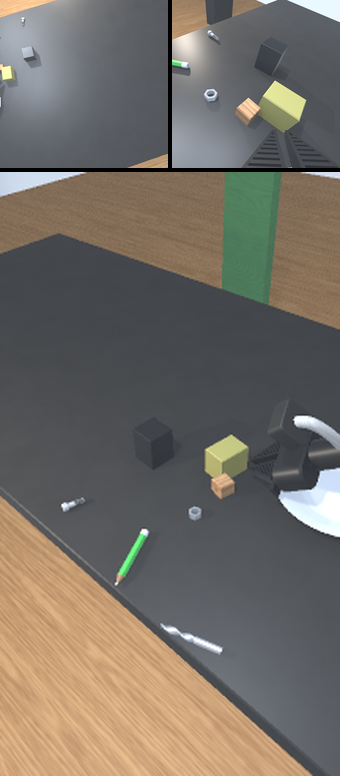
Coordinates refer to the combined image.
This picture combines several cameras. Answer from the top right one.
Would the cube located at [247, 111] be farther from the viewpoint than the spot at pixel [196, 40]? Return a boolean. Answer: false
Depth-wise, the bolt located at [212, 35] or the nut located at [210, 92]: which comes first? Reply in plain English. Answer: Between the bolt located at [212, 35] and the nut located at [210, 92], the one that comes first in depth is the nut.
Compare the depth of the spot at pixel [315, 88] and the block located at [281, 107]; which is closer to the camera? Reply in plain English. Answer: Between the spot at pixel [315, 88] and the block located at [281, 107], the one that comes first in depth is the block located at [281, 107].
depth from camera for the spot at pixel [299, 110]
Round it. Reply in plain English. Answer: From the lens, the spot at pixel [299, 110] is about 13 centimeters away.
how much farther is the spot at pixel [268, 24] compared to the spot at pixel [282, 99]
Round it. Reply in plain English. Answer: How much farther the spot at pixel [268, 24] is than the spot at pixel [282, 99] from the camera: 29 centimeters.
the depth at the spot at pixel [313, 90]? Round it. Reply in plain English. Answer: Looking through the camera, the spot at pixel [313, 90] is about 24 centimeters away.
